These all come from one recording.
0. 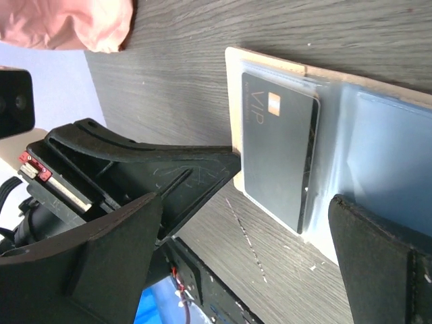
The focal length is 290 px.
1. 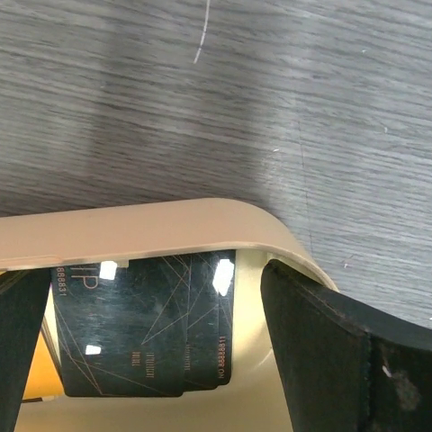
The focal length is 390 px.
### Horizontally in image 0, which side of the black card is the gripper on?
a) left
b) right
a

